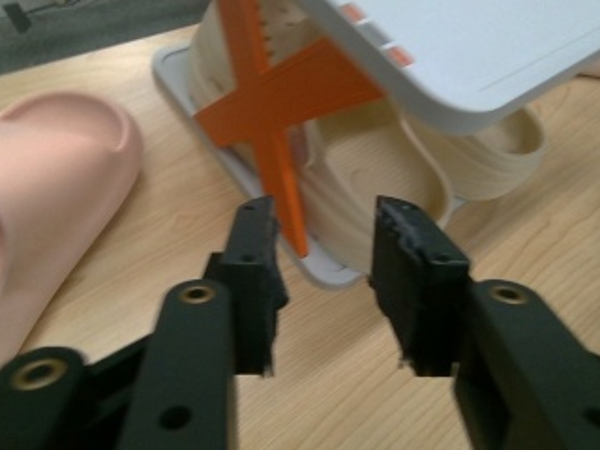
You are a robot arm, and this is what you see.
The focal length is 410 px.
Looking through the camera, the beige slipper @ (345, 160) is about 0.290 meters away.
